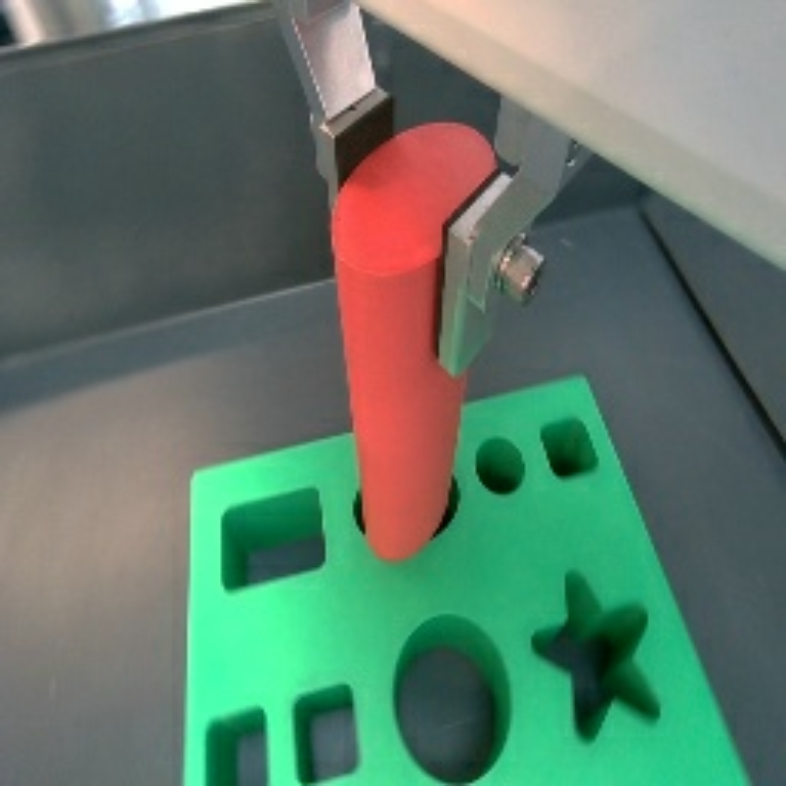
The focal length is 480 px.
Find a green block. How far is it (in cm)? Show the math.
Location: (548, 548)
Edges: (191, 583), (664, 583)
Size in pixels = 664 - 191 = 473 px
Physical size ~ 23.3 cm
Depth = focal length * physical size / size in pixels = 480 * 23.3 / 473 = 23.6 cm
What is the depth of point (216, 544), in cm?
24.7
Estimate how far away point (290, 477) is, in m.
0.262
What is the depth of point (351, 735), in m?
0.249
